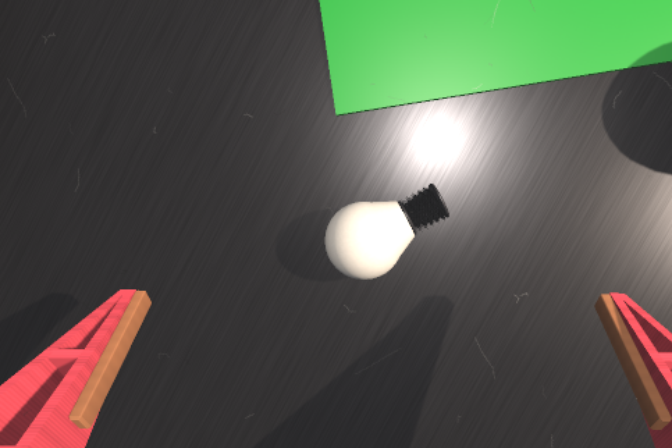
| jaw tips to the bulb at pixel (379,231) forward along the gripper's pointing direction (inches) | 0.9 |
| the surface at (191,221) sideways distance from gripper (inches; count right as positive) | -2.5 |
| L/R of the surface at (191,95) w.r.t. gripper | left |
| the surface at (191,95) along-axis offset from the fingertips (inches) | 2.9 |
